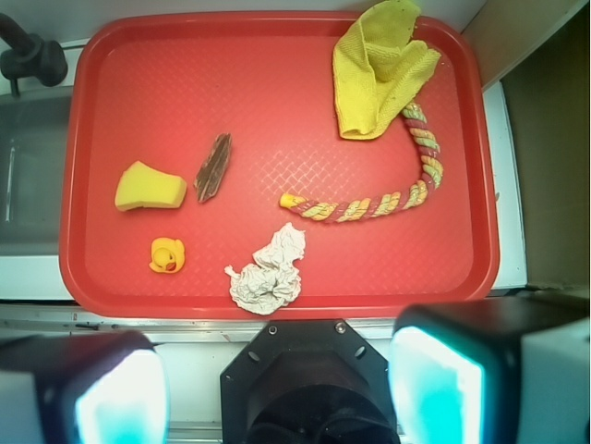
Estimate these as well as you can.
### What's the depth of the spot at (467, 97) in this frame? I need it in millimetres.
303

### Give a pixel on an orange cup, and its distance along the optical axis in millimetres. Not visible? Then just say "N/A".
N/A

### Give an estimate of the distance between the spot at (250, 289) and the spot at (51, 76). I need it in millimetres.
304

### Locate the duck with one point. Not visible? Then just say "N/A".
(166, 253)

